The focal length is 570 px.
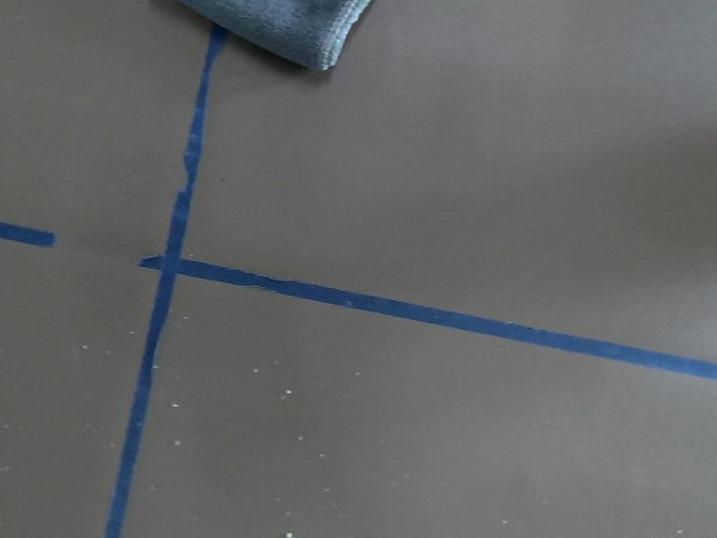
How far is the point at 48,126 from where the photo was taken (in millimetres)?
342

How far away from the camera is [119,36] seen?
341mm

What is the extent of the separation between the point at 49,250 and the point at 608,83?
359mm

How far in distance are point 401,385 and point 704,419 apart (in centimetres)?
19.3

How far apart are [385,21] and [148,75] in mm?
148

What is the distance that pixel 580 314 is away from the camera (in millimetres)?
356

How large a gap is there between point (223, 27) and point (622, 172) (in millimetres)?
259

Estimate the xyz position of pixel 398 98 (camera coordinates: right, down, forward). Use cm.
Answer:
(2.5, -10.5, 34.8)

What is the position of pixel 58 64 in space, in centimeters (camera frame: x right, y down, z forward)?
(-18.3, -12.5, 34.1)

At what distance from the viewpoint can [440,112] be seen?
34.9cm

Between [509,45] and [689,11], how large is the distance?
0.378ft

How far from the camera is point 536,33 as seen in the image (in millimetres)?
350

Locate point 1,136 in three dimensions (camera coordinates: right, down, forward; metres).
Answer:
(-0.217, -0.081, 0.341)

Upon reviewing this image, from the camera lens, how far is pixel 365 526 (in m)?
0.357

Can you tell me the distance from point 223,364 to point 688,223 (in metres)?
0.303

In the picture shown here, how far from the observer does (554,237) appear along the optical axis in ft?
1.162

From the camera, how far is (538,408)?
35.8cm

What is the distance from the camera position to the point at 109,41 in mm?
341
